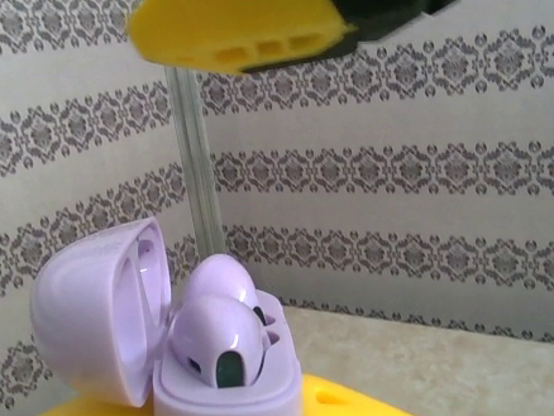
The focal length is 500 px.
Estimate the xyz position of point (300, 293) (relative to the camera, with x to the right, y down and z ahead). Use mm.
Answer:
(39, 149, 870)

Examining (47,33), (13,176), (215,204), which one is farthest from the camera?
(215,204)

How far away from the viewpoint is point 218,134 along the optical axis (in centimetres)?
83.5

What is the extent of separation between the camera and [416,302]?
779mm

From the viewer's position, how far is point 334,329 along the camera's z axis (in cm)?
72.4

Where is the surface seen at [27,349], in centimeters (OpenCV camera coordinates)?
(-30.9, 17.6, 58.4)

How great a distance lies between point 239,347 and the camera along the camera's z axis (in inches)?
2.49

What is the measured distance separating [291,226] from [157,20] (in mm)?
695

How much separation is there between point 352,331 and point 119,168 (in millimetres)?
411

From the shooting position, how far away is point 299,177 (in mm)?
798

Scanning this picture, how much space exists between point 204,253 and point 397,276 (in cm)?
34.0

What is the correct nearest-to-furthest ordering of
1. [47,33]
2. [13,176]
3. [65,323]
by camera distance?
[65,323]
[13,176]
[47,33]

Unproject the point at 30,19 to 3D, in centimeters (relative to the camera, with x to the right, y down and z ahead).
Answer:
(-30.0, -23.1, 58.2)

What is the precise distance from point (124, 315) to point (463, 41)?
65.7 centimetres

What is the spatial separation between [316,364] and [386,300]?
0.20 metres

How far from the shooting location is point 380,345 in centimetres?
67.2

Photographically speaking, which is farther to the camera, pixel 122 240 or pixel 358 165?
pixel 358 165

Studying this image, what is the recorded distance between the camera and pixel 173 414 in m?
0.06

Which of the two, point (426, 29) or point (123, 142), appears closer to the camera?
point (426, 29)

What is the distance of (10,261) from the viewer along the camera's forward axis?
56.3 cm

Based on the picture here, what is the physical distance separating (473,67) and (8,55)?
0.56 metres

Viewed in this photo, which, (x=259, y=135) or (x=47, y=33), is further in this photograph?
(x=259, y=135)

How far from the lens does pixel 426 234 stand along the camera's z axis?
0.74 m
